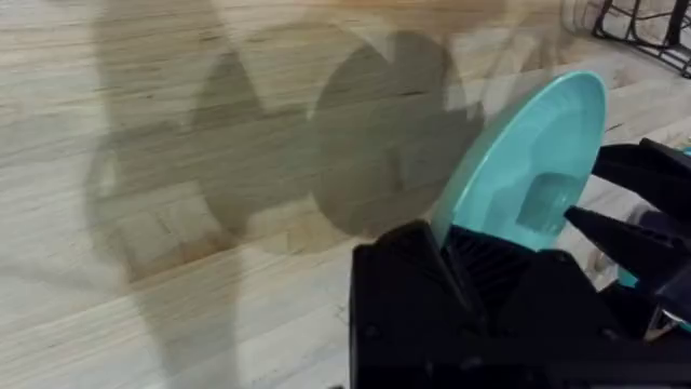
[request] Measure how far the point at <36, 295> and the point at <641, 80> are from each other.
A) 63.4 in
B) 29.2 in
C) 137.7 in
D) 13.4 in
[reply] B) 29.2 in
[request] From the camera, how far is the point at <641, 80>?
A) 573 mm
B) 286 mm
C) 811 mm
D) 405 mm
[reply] A) 573 mm
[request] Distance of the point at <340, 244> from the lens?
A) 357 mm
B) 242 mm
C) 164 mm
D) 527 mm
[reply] A) 357 mm
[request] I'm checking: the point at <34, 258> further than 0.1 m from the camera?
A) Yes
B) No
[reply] A) Yes
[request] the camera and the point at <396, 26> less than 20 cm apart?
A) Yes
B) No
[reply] B) No
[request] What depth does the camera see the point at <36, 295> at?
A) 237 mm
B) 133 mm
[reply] A) 237 mm
